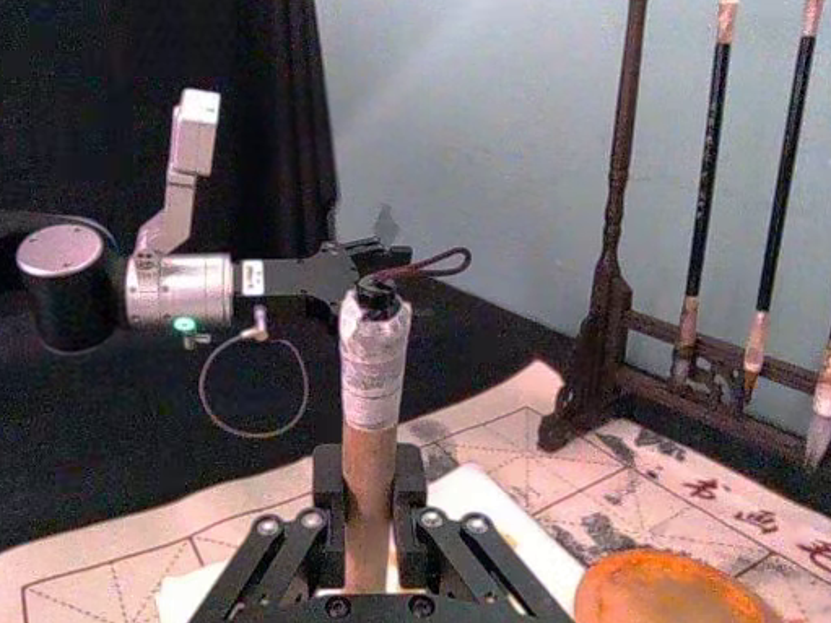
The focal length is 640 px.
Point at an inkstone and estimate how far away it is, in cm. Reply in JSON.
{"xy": [665, 604], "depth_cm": 33.2}
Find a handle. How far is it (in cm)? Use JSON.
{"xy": [373, 407], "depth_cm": 12.9}
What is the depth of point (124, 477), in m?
0.488
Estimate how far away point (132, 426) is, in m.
0.560
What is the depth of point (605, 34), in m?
0.587
